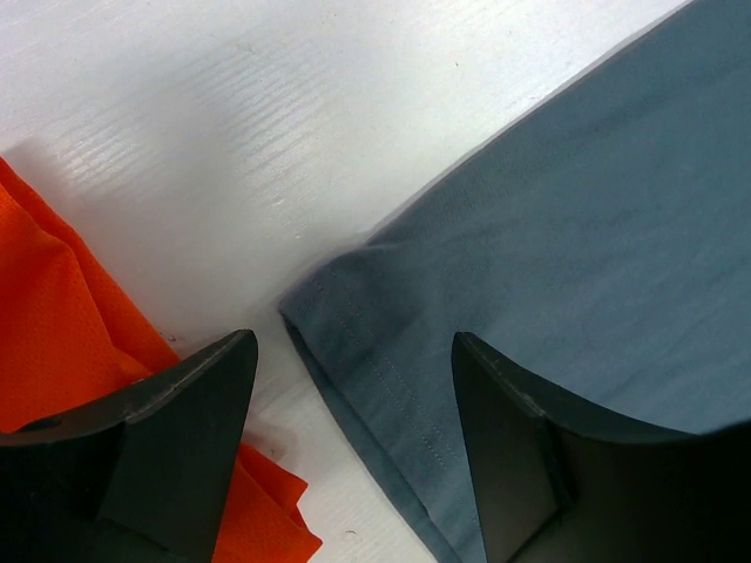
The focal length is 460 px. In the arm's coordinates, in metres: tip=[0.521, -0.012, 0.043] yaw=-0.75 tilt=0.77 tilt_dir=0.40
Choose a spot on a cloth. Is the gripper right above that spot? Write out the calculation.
Cloth: pixel (76, 340)
Spot straight below the gripper: (341, 330)
Gap right in the picture ~ -0.076 m
Gap up in the picture ~ 0.011 m, ignoring height (the point only appears below the landing spot because of the viewpoint)
Picture right, in the arm's axes = (cos(yaw), sin(yaw)) = (cos(-0.75), sin(-0.75)) = (0.732, -0.682)
Picture up, in the arm's axes = (-sin(yaw), cos(yaw)) = (0.682, 0.732)
Move = gap right * picture right + gap up * picture up = -0.076 * (0.732, -0.682) + 0.011 * (0.682, 0.732) = (-0.048, 0.060) m
Goal = tip + move = (0.521, -0.012) + (-0.048, 0.060) = (0.473, 0.048) m
Distance to move = sqrt((-0.048)**2 + 0.060**2) = 0.077 m
Lined up (within 0.02 m)? 0.077 >= 0.02, so no
